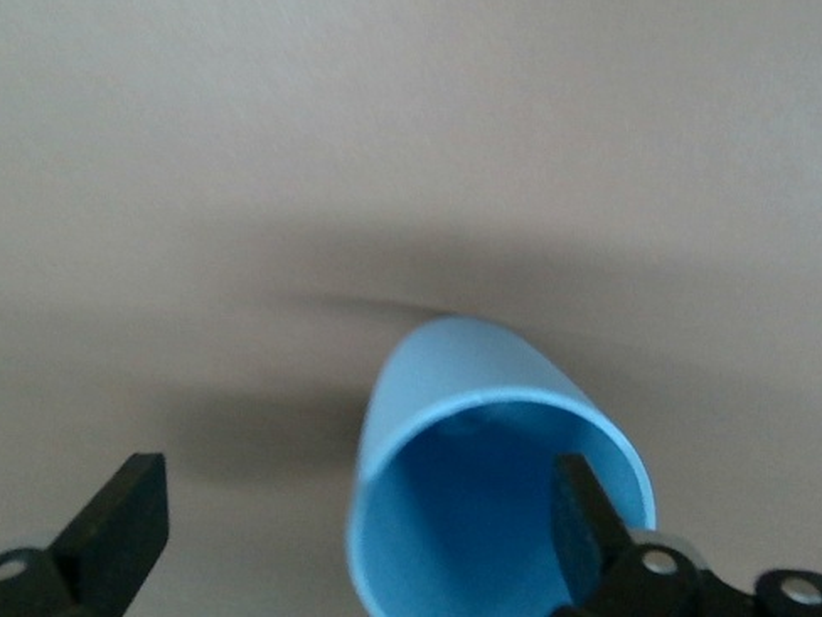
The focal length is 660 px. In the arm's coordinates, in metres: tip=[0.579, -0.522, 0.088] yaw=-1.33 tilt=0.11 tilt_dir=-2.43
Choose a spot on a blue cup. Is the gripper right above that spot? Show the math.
Blue cup: at (499, 484)
Going straight down, the gripper lands at: (360, 465)
Error right in the image ~ 0.049 m
Error up in the image ~ -0.050 m
Image right, in the arm's axes = (cos(yaw), sin(yaw)) = (cos(-1.33), sin(-1.33)) = (0.238, -0.971)
Image up, in the arm's axes = (-sin(yaw), cos(yaw)) = (0.971, 0.238)
Move = error right * image right + error up * image up = 0.049 * (0.238, -0.971) + (-0.050) * (0.971, 0.238) = (-0.037, -0.059) m
Target = tip + move = (0.579, -0.522) + (-0.037, -0.059) = (0.542, -0.581) m
Length of the move = sqrt((-0.037)**2 + (-0.059)**2) = 0.070 m
Lined up (within 0.02 m)? 0.070 >= 0.02, so no
